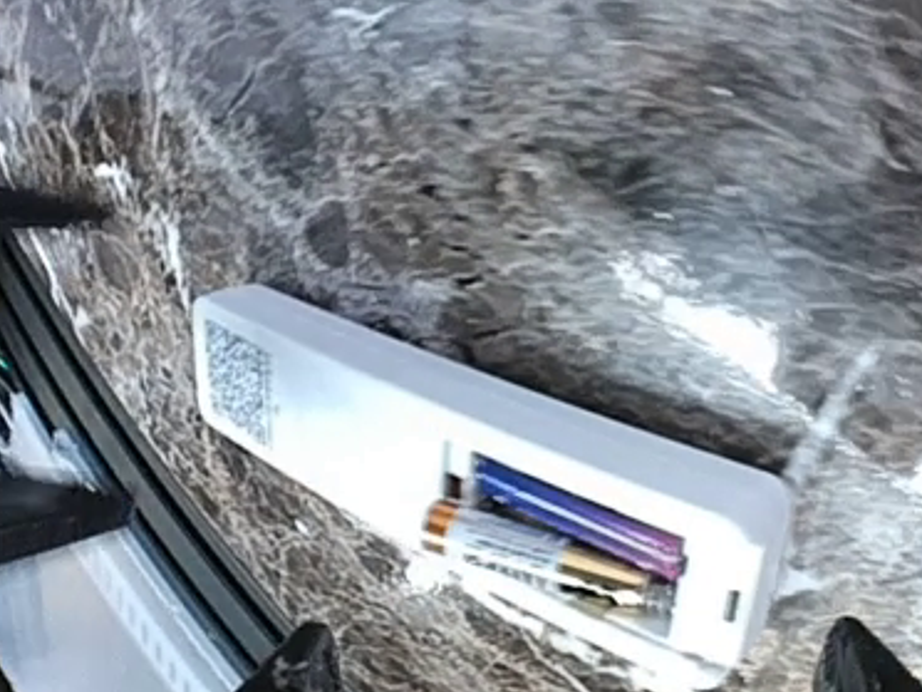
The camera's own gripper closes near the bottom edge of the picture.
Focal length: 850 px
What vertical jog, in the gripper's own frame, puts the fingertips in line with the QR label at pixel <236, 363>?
0.021m down
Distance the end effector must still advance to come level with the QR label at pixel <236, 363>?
about 0.094m
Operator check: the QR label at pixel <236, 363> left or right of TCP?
left
